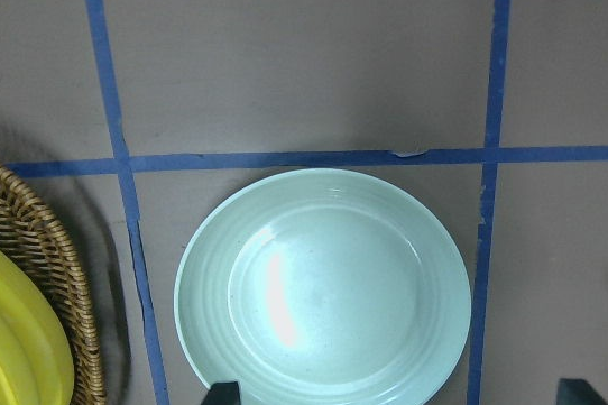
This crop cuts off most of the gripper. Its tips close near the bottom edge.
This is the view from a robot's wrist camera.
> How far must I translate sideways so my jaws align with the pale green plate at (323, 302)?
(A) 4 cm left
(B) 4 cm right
(A)
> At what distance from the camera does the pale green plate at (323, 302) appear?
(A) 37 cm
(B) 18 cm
(A)
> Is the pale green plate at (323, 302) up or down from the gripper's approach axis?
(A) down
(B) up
(A)
